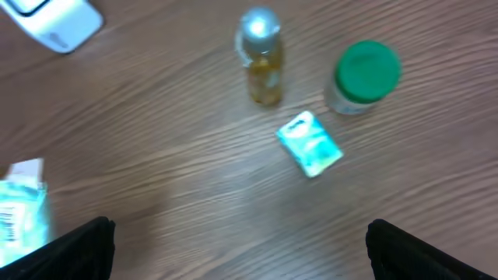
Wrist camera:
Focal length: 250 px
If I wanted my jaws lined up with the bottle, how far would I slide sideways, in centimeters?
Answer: 1.1 to the right
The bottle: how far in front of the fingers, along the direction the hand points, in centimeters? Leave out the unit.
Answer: 16.4
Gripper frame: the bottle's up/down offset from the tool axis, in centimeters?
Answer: 4.3 up
